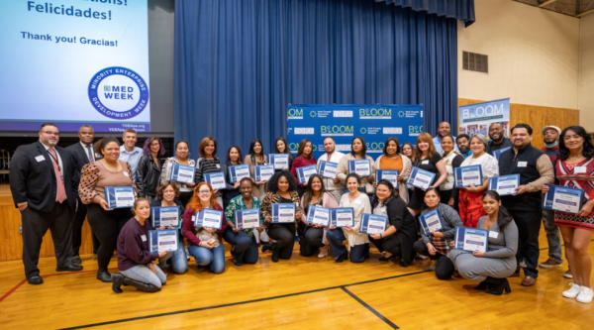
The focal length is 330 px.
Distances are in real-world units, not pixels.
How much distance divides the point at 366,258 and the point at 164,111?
433 cm

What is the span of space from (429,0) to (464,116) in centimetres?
280

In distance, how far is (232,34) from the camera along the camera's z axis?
634cm

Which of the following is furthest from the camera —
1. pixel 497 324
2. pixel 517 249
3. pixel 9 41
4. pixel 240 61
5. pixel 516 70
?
pixel 516 70

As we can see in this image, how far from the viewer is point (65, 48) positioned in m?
5.14

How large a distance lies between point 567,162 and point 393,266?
6.73ft

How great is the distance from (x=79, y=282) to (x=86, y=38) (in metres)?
3.83

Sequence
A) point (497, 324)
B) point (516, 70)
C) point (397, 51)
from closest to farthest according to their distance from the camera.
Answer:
point (497, 324), point (397, 51), point (516, 70)

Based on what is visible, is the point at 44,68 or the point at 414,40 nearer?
the point at 44,68

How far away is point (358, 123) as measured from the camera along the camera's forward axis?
250 inches

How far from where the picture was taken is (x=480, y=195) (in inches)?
142

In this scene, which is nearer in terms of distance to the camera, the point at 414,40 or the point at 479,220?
the point at 479,220

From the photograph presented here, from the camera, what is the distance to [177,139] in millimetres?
5926

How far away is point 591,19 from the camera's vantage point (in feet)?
32.8

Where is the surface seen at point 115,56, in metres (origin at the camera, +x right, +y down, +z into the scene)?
(-2.99, -1.78, 5.44)

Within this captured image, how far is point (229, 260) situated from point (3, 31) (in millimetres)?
4651

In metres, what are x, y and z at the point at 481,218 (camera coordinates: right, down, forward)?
(1.81, 0.52, 3.24)

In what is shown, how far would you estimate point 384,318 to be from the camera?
8.70 ft

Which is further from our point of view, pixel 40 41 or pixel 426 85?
pixel 426 85

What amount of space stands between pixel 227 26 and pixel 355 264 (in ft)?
16.0

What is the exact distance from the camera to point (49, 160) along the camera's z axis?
3.54m

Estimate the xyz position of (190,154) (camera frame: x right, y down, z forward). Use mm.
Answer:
(-1948, -199, 6051)

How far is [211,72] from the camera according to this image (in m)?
6.16
